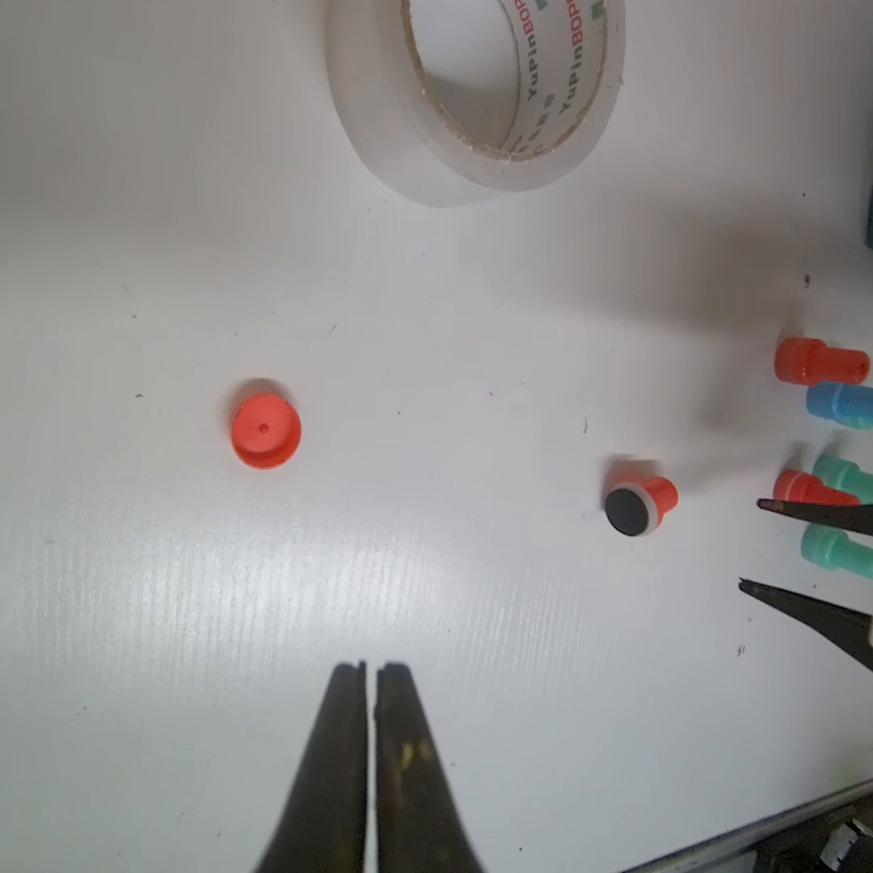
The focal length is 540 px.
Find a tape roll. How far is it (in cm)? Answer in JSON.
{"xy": [377, 110], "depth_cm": 17.9}
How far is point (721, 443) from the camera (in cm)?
31.7
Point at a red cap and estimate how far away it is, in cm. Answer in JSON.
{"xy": [266, 428], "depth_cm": 20.6}
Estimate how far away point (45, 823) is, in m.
0.20
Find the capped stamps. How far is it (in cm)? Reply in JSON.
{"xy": [823, 362], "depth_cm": 30.7}
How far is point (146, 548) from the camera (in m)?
0.20
